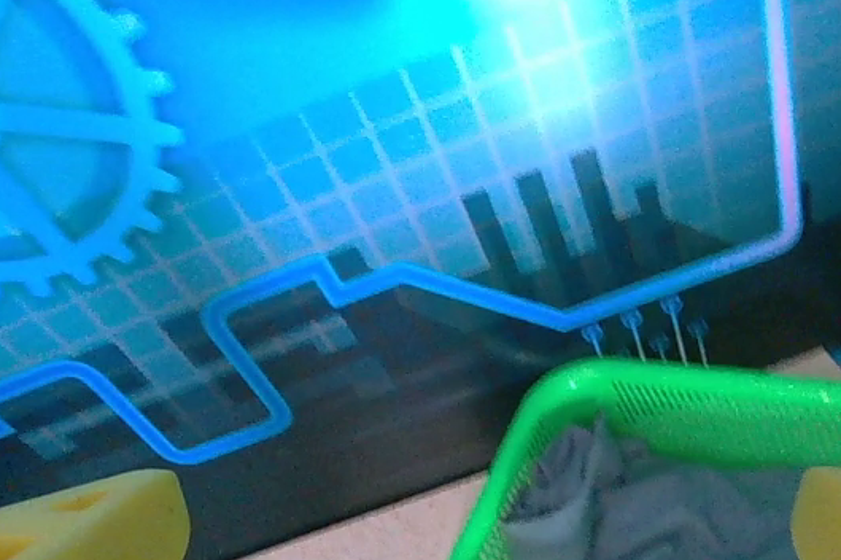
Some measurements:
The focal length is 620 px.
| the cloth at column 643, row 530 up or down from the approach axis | down |
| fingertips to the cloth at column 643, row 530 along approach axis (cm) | 26.6 |
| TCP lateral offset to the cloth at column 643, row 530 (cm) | right by 12.3 |
